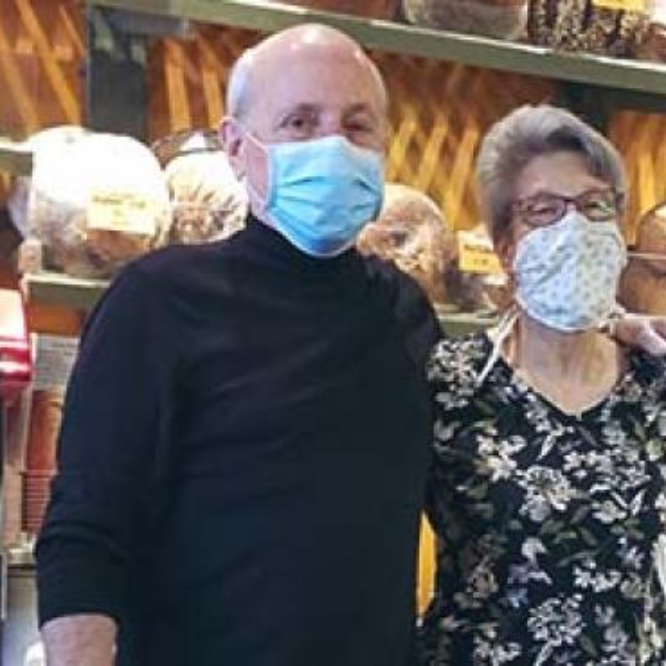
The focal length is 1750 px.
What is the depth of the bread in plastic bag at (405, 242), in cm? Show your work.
Opposite edges: (358, 238), (446, 300)
Actual span ≈ 17.6 cm
Span in the image = √((446 - 358)² + (300 - 238)²) = 108 px
Depth = focal length · actual span / span in the image = 1750 · 17.6 / 108 = 285.2 cm
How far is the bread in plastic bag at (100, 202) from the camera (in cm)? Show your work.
Opposite edges: (10, 202), (169, 202)
Actual span ≈ 23.4 cm
Span in the image = 169 - 10 = 159 px
Depth = focal length · actual span / span in the image = 1750 · 23.4 / 159 = 257.5 cm
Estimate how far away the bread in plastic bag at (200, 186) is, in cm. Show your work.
Opposite edges: (192, 129), (211, 241)
Actual span ≈ 17.5 cm
Span in the image = √((211 - 192)² + (241 - 129)²) = 114 px
Depth = focal length · actual span / span in the image = 1750 · 17.5 / 114 = 268.6 cm
